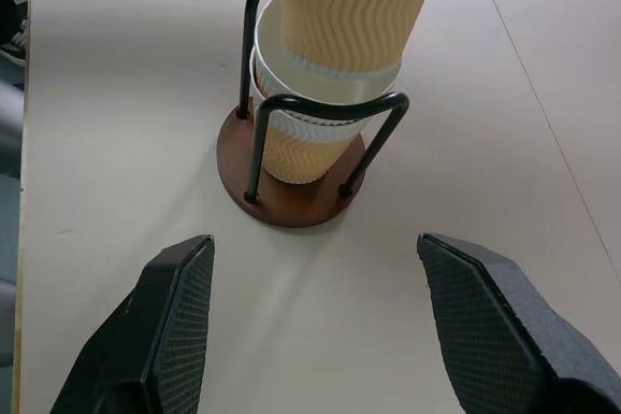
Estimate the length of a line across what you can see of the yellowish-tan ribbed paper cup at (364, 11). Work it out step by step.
True span: about 5.3 cm
Endpoints: (283, 11), (419, 11)
Span in the image = 419 - 283 = 136 px
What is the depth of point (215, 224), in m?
0.282
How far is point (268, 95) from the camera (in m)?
0.199
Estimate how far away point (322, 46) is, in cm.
16.7
